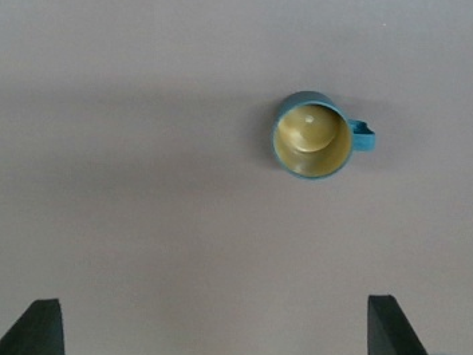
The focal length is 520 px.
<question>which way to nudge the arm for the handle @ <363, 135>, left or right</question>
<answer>right</answer>
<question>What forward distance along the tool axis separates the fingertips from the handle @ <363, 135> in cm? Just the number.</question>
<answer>36.5</answer>
